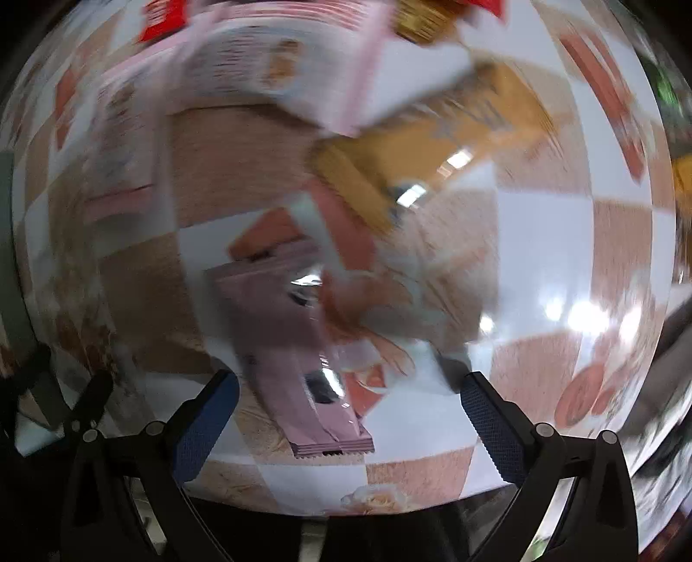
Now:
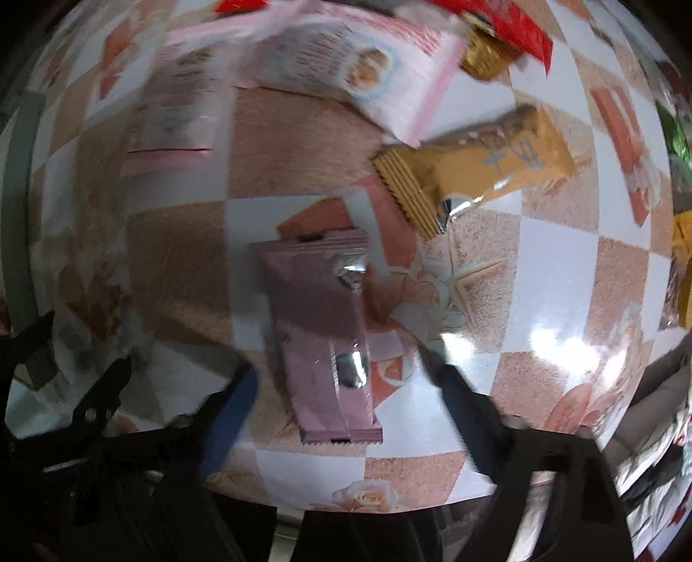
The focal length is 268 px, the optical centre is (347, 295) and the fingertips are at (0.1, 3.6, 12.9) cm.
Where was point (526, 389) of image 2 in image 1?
[529, 378]
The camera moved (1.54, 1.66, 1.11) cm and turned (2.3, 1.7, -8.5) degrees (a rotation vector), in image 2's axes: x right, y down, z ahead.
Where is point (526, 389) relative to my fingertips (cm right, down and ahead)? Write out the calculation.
In image 1: (529, 378)
Lens distortion: too large to triangulate
Depth ≈ 13.2 cm
Right of the camera ≈ 11.2 cm
Down from the camera ≈ 5.9 cm
From the fingertips = (right, down, depth) − fingertips = (11.2, 5.9, 13.2) − (0.1, 3.6, 12.9) = (11.1, 2.3, 0.3) cm
Would closing now pinch that exact spot? no
